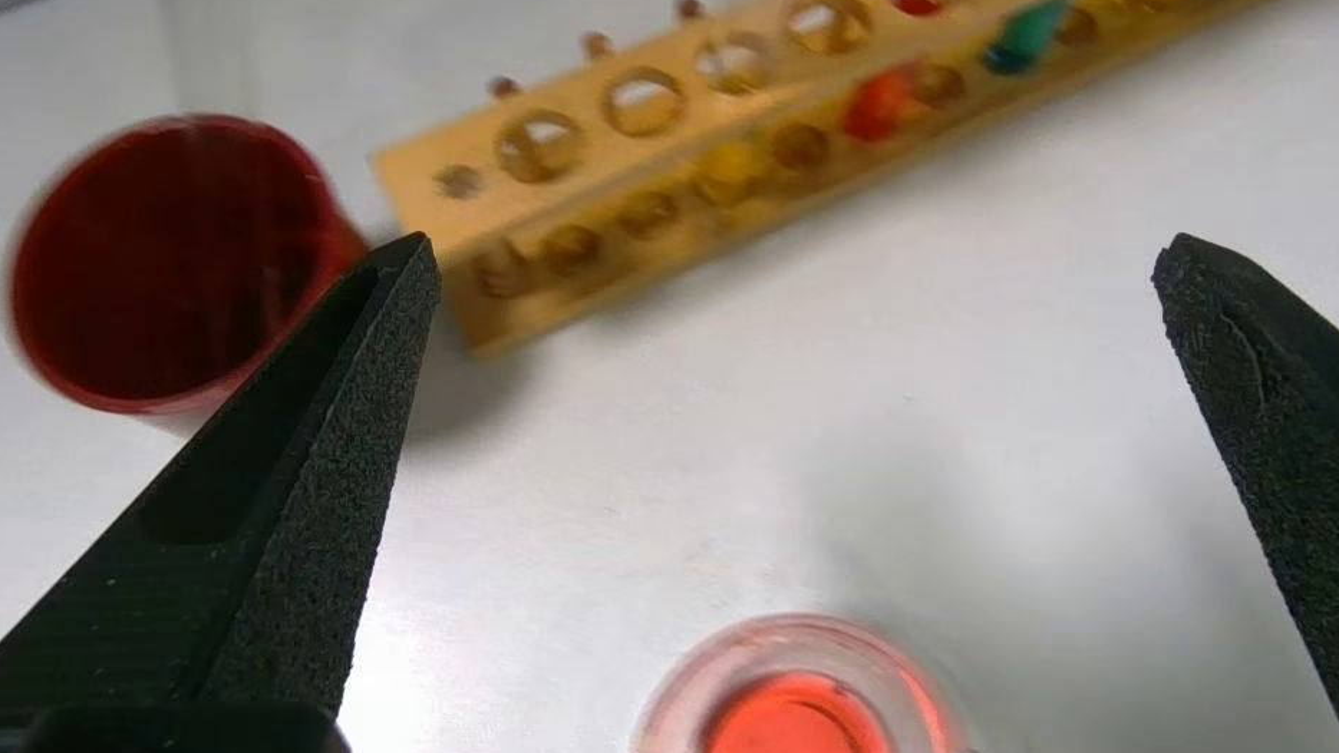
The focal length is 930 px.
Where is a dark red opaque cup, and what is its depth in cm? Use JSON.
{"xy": [172, 264], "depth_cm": 27.5}
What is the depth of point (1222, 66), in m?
0.362
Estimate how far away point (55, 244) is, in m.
0.237
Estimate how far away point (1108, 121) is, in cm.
35.1
